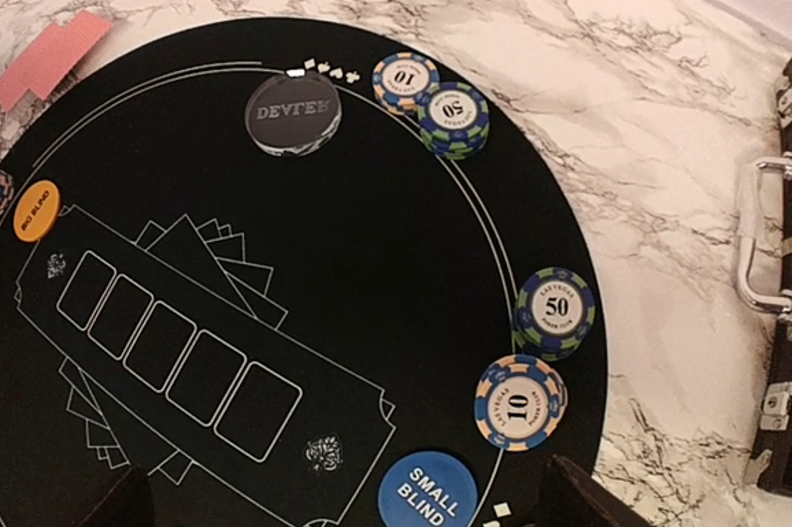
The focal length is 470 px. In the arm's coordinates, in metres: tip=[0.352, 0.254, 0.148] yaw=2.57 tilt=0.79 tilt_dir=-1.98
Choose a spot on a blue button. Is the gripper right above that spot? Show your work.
Blue button: pixel (428, 494)
Going straight down, the gripper lands at: (388, 449)
Error right in the image: about 0.019 m
Error up in the image: about -0.024 m
Image right, in the arm's axes = (cos(yaw), sin(yaw)) = (cos(2.57), sin(2.57)) = (-0.841, 0.541)
Image up, in the arm's axes = (-sin(yaw), cos(yaw)) = (-0.541, -0.841)
Move = error right * image right + error up * image up = 0.019 * (-0.841, 0.541) + (-0.024) * (-0.541, -0.841) = (-0.003, 0.030) m
New position = tip + move = (0.352, 0.254) + (-0.003, 0.030) = (0.349, 0.284) m
Length of the move = sqrt((-0.003)^2 + 0.030^2) = 0.030 m
Lined up (within 0.02 m)? 0.030 >= 0.02, so no
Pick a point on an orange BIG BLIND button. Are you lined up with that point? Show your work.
Orange BIG BLIND button: pixel (39, 207)
Going straight down, the gripper lands at: (388, 449)
Error right in the image: about -0.249 m
Error up in the image: about 0.152 m
Image right, in the arm's axes = (cos(yaw), sin(yaw)) = (cos(2.57), sin(2.57)) = (-0.841, 0.541)
Image up, in the arm's axes = (-sin(yaw), cos(yaw)) = (-0.541, -0.841)
Move = error right * image right + error up * image up = -0.249 * (-0.841, 0.541) + 0.152 * (-0.541, -0.841) = (0.127, -0.263) m
New position = tip + move = (0.352, 0.254) + (0.127, -0.263) = (0.479, -0.009) m
Length of the move = sqrt(0.127^2 + (-0.263)^2) = 0.292 m
Lined up (within 0.02 m)? 0.292 >= 0.02, so no
